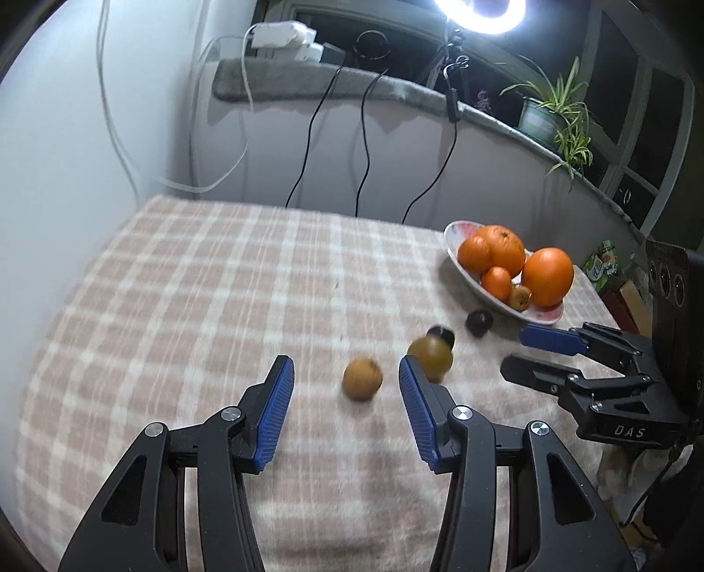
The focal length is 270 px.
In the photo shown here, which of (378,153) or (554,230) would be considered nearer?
(378,153)

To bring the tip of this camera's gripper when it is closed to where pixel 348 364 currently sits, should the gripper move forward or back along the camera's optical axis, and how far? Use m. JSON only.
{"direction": "forward", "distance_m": 0.041}

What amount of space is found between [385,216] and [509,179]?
0.30 metres

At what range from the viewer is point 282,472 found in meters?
0.12

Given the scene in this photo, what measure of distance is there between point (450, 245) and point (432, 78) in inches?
15.47

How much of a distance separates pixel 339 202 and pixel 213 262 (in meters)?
0.34

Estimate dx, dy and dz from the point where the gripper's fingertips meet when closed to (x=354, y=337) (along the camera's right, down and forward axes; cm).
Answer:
(0.6, -0.1, 7.3)

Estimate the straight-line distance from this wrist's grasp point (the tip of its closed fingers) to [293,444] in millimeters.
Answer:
60

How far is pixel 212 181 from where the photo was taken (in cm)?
44.7

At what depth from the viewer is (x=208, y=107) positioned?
0.34 metres

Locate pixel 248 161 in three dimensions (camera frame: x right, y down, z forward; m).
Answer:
(-0.180, -0.241, 0.431)

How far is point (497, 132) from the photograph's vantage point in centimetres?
40.5

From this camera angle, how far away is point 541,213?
21.51 inches

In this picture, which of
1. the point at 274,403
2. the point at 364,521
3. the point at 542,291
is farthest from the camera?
the point at 542,291

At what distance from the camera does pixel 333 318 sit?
0.698 ft

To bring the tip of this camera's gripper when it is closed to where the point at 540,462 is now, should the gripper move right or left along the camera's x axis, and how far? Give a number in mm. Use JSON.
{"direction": "right", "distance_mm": 52}

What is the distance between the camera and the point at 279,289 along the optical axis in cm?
22.2

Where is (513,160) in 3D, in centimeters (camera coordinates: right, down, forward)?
(35.8, -28.5, 45.1)

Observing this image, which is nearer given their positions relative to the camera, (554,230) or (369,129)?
(369,129)

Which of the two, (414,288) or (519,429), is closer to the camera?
(519,429)

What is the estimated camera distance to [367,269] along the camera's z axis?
267mm

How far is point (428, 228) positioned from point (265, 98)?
0.42 metres

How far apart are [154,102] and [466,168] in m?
0.56

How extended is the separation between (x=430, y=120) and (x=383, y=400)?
0.47m

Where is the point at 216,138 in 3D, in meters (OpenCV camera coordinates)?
(-0.235, -0.277, 0.388)

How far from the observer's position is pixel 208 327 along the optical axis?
179mm

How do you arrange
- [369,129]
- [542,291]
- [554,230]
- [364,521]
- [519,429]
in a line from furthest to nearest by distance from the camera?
[554,230] → [369,129] → [542,291] → [364,521] → [519,429]
